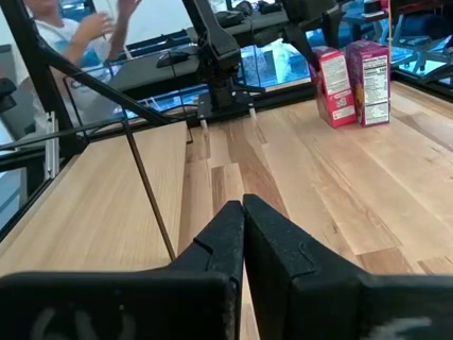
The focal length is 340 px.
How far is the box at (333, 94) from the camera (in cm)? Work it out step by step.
Real span ≈ 13.5 cm
Edge pixels: (323, 47), (341, 125)
Span in pixels = sqrt((341 - 323)^2 + (125 - 47)^2) = 80 px
Distance = focal length * real span / span in pixels = 340 * 13.5 / 80 = 57.4 cm
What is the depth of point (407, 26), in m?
2.605
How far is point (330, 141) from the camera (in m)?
0.545
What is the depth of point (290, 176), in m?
0.475
